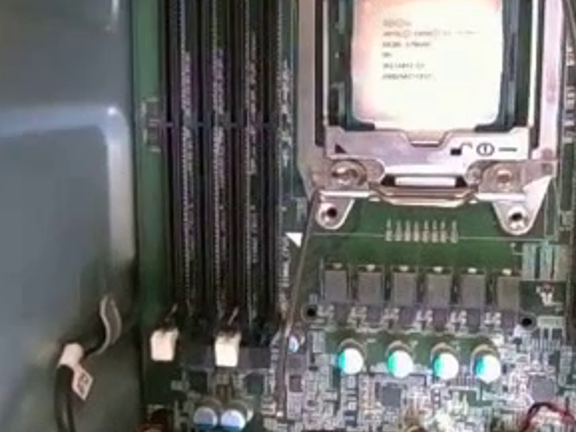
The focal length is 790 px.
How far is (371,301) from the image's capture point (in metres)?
0.24

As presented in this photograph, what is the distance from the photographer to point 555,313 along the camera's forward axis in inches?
9.34

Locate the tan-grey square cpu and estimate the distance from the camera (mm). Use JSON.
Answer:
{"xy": [433, 60], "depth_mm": 224}

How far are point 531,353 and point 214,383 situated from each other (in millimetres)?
101

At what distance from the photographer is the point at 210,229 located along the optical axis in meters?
0.25

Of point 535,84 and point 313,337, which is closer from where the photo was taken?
point 535,84

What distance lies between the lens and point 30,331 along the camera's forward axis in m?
0.20

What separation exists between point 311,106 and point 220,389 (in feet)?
0.32

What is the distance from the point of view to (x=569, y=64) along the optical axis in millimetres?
225

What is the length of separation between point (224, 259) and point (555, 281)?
101 mm

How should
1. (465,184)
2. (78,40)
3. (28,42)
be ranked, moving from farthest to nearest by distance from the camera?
(465,184)
(78,40)
(28,42)

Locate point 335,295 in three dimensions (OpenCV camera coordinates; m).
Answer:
(0.014, 0.024, 0.240)

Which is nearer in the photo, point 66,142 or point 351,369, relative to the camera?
point 66,142

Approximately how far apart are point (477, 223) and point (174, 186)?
9.4 cm

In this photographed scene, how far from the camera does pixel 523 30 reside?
22.2 centimetres

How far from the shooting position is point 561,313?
9.33 inches

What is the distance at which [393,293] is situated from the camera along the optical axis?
237 millimetres

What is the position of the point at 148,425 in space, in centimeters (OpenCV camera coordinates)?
(-4.6, 6.9, 25.7)
